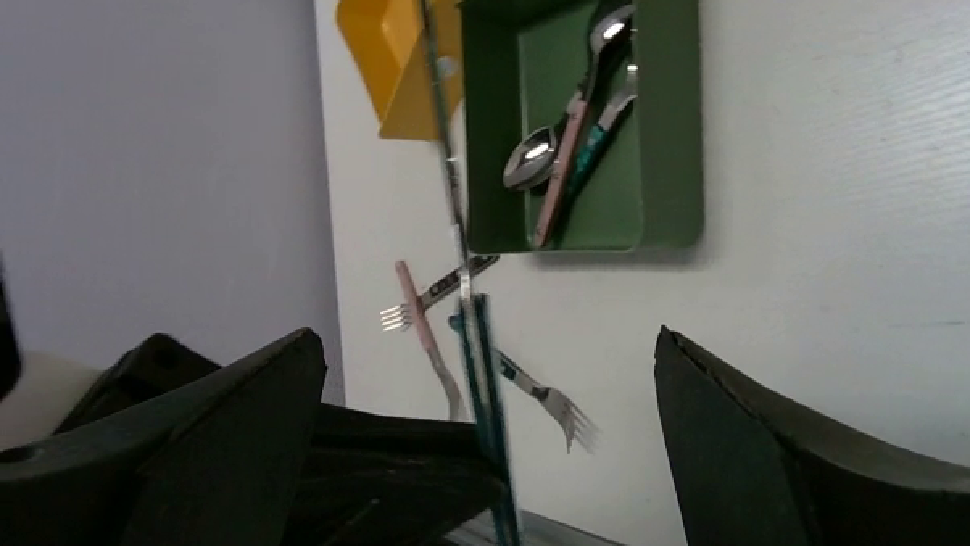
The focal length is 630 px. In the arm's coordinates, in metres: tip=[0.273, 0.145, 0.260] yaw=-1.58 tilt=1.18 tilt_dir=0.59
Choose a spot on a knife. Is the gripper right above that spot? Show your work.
Knife: at (485, 408)
Spot straight below the gripper: (927, 303)
Offset right in the picture ≈ -0.028 m
Offset up in the picture ≈ -0.024 m
Picture right, in the arm's axes = (cos(yaw), sin(yaw)) = (cos(-1.58), sin(-1.58)) = (-0.009, -1.000)
Picture up, in the arm's axes = (-sin(yaw), cos(yaw)) = (1.000, -0.009)
Move = offset right × picture right + offset up × picture up = -0.028 × (-0.009, -1.000) + (-0.024) × (1.000, -0.009) = (-0.024, 0.028) m
Goal = tip + move = (0.273, 0.145) + (-0.024, 0.028) = (0.249, 0.173) m
Distance to move = √((-0.024)² + 0.028²) = 0.037 m
Lined up (within 0.02 m)? 0.037 ≥ 0.02, so no
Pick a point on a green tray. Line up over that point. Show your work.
Green tray: at (669, 86)
Spot straight below the gripper: (927, 303)
Offset right in the picture ≈ -0.126 m
Offset up in the picture ≈ 0.122 m
Picture right, in the arm's axes = (cos(yaw), sin(yaw)) = (cos(-1.58), sin(-1.58)) = (-0.009, -1.000)
Picture up, in the arm's axes = (-sin(yaw), cos(yaw)) = (1.000, -0.009)
Move = offset right × picture right + offset up × picture up = -0.126 × (-0.009, -1.000) + 0.122 × (1.000, -0.009) = (0.123, 0.125) m
Goal = tip + move = (0.273, 0.145) + (0.123, 0.125) = (0.396, 0.270) m
Distance to move = √(0.123² + 0.125²) = 0.175 m
Lined up already (within 0.02 m)? 0.175 ≥ 0.02, so no
